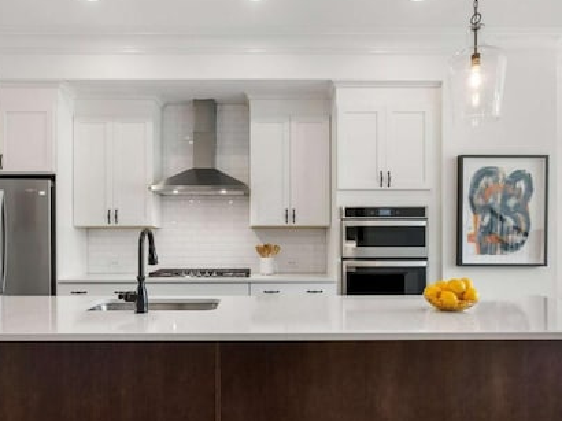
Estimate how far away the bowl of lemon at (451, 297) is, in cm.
218.2
